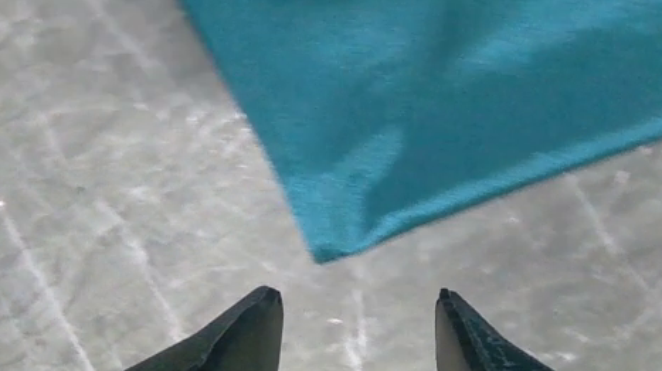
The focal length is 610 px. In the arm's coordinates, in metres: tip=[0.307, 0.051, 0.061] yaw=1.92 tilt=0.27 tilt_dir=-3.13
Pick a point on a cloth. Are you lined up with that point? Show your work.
Cloth: pixel (468, 33)
Where the gripper would land: (348, 190)
Error right in the picture ≈ 0.034 m
Error up in the picture ≈ 0.046 m
Picture right, in the arm's axes = (cos(yaw), sin(yaw)) = (cos(1.92), sin(1.92)) = (-0.342, 0.940)
Picture up, in the arm's axes = (-sin(yaw), cos(yaw)) = (-0.940, -0.342)
Move = error right × picture right + error up × picture up = 0.034 × (-0.342, 0.940) + 0.046 × (-0.940, -0.342) = (-0.055, 0.016) m
Goal = tip + move = (0.307, 0.051) + (-0.055, 0.016) = (0.252, 0.067) m
Length of the move = √((-0.055)² + 0.016²) = 0.057 m
Lined up (within 0.02 m)? 0.057 ≥ 0.02, so no
